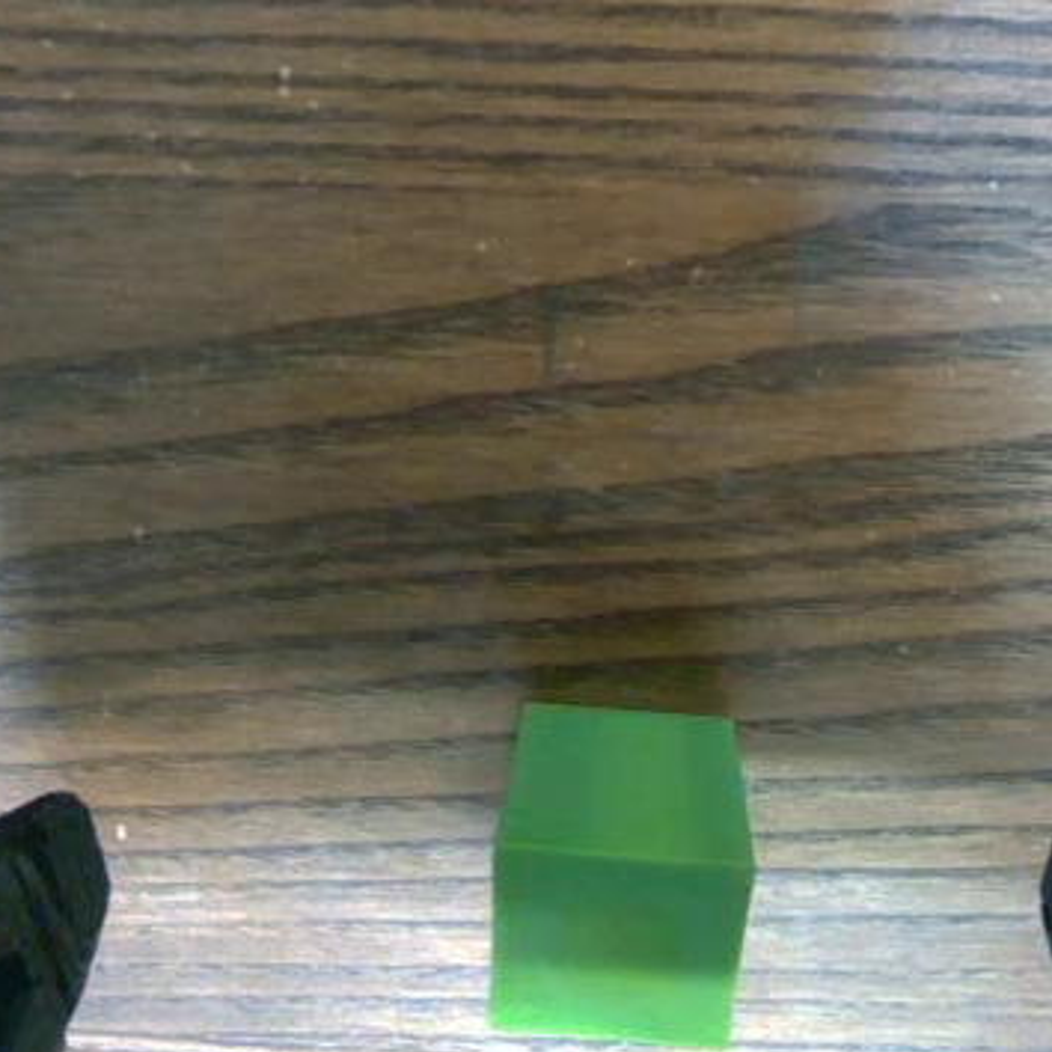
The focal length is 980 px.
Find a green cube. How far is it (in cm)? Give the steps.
Pixel: (625, 872)
Edges: (496, 864), (750, 883)
Size in the image = √((750 - 496)² + (883 - 864)²) = 255 px
True size ≈ 2.5 cm
Depth = focal length · true size / size in the image = 980 · 2.5 / 255 = 9.6 cm
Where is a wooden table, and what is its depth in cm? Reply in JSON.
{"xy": [580, 358], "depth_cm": 10.2}
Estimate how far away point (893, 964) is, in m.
0.132
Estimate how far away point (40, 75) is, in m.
0.095
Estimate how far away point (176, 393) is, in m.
0.107
